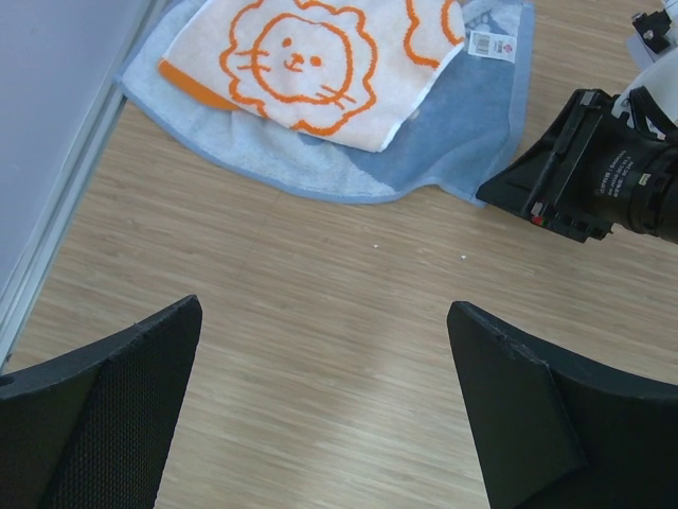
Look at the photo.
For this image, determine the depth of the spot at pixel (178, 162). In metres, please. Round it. Roughly 0.40 metres.
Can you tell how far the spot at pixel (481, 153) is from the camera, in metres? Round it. 0.40 metres or so.
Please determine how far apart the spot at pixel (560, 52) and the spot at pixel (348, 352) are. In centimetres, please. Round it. I'd say 38 centimetres.
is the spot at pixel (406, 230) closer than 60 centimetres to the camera yes
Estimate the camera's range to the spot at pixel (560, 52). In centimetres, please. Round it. About 43 centimetres.
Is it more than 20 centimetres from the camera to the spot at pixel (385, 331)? yes
